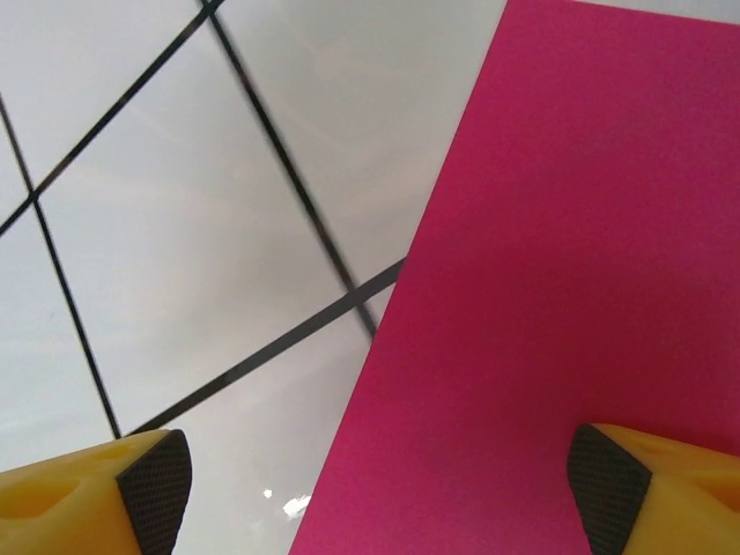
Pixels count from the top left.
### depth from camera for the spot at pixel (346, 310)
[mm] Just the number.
117

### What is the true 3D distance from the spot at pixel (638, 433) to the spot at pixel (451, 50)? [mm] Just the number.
91

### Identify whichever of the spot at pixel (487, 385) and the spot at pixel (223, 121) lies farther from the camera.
spot at pixel (223, 121)

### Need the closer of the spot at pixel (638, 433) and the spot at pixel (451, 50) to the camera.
spot at pixel (638, 433)

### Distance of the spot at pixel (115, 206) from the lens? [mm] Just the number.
154

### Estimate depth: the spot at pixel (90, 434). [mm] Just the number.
158

